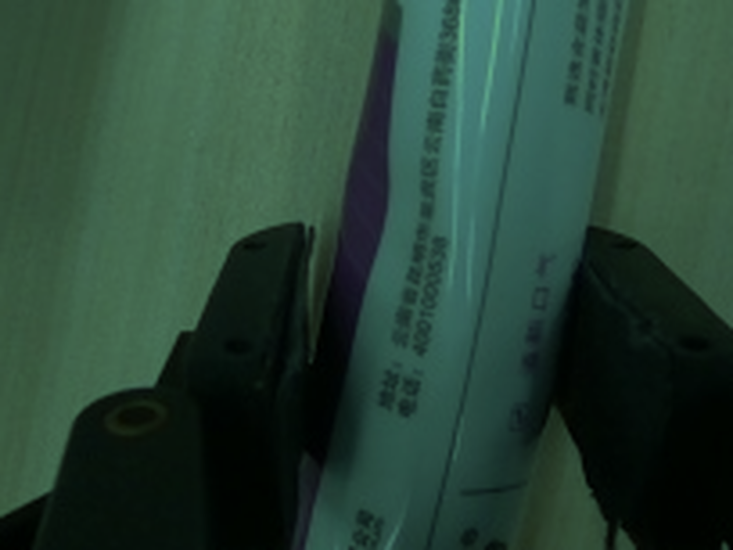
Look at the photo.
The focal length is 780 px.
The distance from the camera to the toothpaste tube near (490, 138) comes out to 9cm.
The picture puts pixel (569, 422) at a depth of 9cm.
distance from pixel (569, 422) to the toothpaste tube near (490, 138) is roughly 3cm
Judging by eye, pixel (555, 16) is 8cm from the camera.
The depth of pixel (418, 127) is 8cm.
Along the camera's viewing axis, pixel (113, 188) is 12cm out.
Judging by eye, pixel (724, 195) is 11cm from the camera.
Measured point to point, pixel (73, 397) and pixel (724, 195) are 10cm apart.
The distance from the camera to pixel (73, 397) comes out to 12cm.
